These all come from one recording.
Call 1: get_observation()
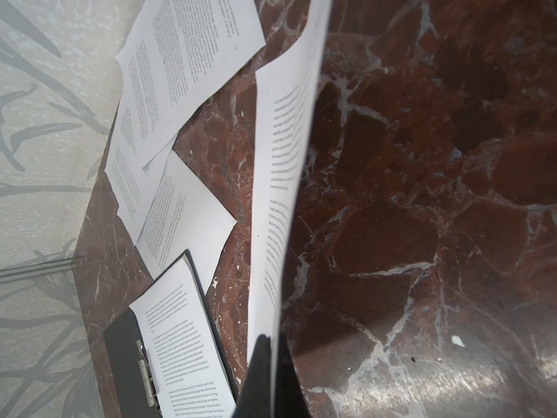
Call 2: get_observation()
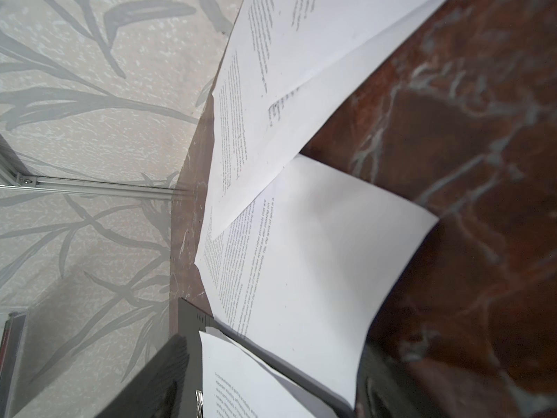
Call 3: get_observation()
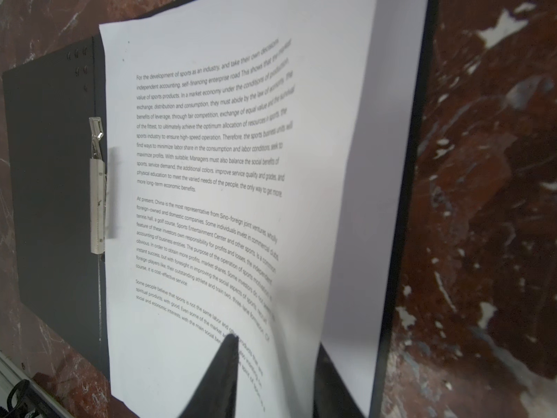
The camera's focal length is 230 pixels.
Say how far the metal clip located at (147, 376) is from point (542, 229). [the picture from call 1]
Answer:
52.8cm
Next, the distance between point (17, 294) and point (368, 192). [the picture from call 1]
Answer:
106.9cm
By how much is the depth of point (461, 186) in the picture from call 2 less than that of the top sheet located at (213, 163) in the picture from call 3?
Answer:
7.1cm
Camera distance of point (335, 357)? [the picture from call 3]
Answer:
12.0cm
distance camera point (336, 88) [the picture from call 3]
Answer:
11.0cm
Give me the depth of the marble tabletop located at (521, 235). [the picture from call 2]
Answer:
6.4cm
